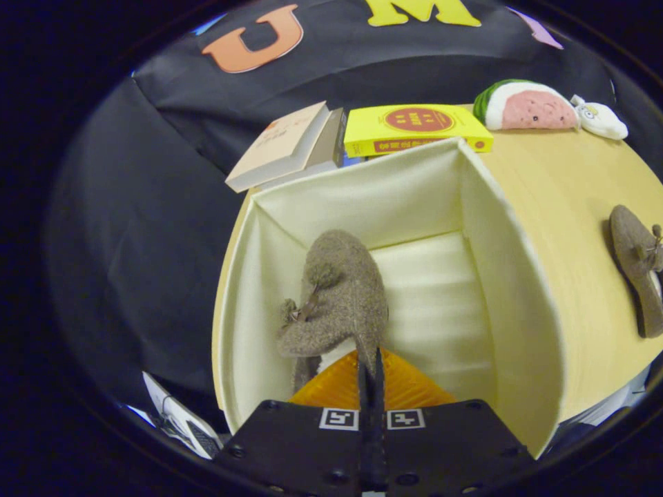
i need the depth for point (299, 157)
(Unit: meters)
0.336 m

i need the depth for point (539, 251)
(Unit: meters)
0.186 m

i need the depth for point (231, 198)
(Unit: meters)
0.849 m

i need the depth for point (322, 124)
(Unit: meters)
0.413 m

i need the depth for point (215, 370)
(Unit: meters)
0.295 m

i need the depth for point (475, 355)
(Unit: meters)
0.158 m

